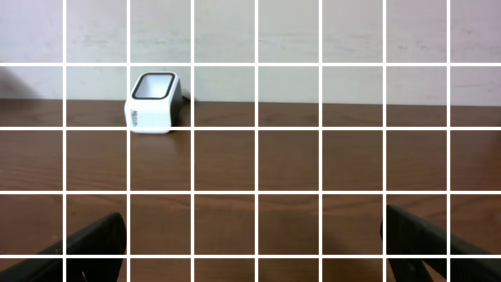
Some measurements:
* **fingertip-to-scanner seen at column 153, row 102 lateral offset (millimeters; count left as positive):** +176
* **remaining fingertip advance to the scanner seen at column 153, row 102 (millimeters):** 376
